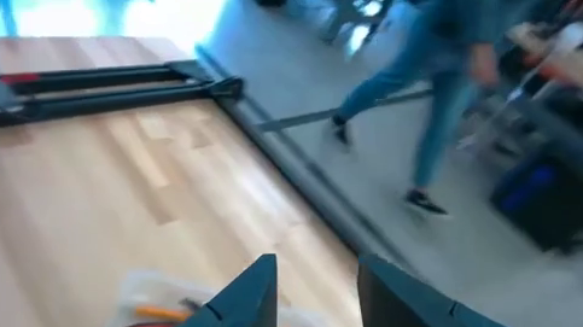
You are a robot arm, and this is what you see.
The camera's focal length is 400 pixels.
Input: Could you work out the full three-part move from my fingertips to the orange pencil at x=165, y=313?
Output: left by 13.4 cm; down by 17.9 cm; forward by 23.2 cm
